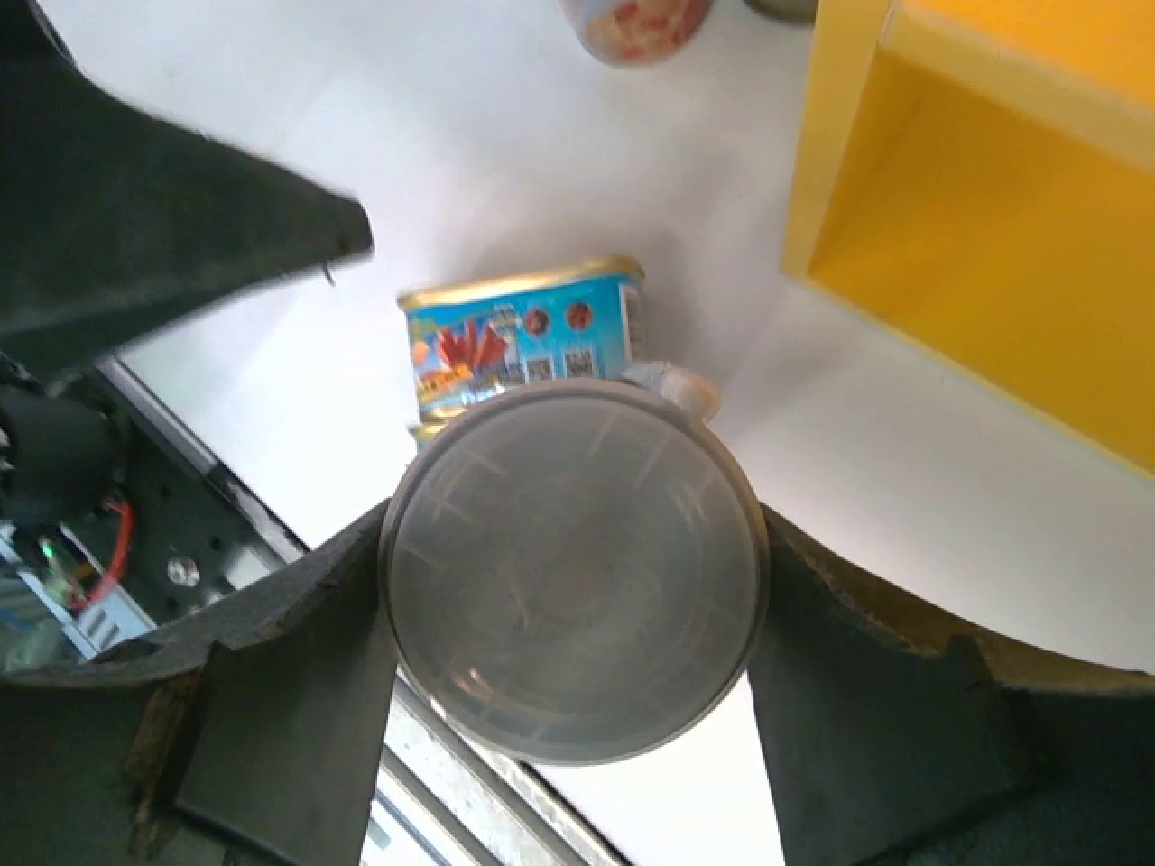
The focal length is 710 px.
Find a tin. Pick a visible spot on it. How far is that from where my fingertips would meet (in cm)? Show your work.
Where the fingertips would meet: pixel (574, 512), depth ≈ 14.9 cm
Tin: pixel (488, 338), depth ≈ 27.2 cm
Forward = object depth − fingertip depth = 27.2 − 14.9 = 12.3 cm
Right of the fingertips ≈ -3.5 cm
Down from the fingertips ≈ -5.3 cm
Distance = √(forward² + right² + down²) = √(12.3² + (-3.5)² + (-5.3)²) = 13.8 cm
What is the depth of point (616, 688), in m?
0.115
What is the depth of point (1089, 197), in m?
0.266
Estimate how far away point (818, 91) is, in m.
0.148
